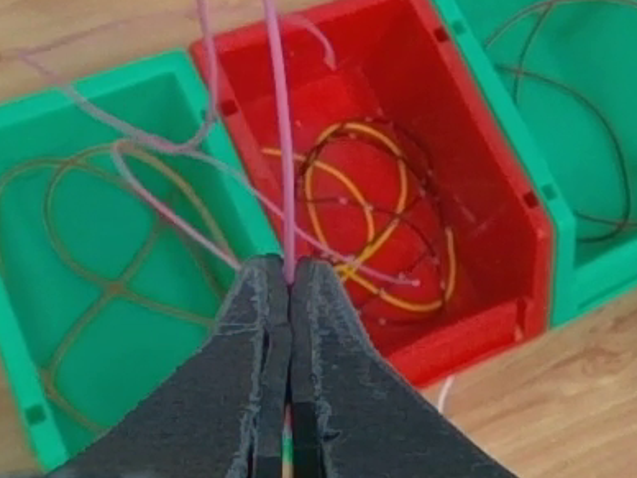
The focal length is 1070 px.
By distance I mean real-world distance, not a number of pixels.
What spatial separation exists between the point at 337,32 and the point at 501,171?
0.335ft

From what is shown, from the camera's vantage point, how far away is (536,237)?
19.08 inches

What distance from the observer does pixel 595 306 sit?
532 mm

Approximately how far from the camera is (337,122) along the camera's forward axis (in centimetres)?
55.6

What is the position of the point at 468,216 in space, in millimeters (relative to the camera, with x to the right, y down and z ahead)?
(73, -12, 526)

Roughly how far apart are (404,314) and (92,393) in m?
0.156

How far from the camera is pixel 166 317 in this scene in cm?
50.4

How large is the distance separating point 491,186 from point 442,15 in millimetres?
85

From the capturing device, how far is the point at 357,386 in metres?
0.098

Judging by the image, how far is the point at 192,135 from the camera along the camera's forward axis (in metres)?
0.461

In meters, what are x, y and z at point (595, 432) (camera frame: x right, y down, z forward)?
(0.139, 0.096, 0.547)

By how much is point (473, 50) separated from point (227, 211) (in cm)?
14.4

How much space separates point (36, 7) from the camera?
21.15 inches

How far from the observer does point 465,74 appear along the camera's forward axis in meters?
0.497

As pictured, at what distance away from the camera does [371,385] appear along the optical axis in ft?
0.325

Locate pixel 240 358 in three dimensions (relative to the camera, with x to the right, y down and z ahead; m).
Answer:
(-0.008, 0.012, 0.106)
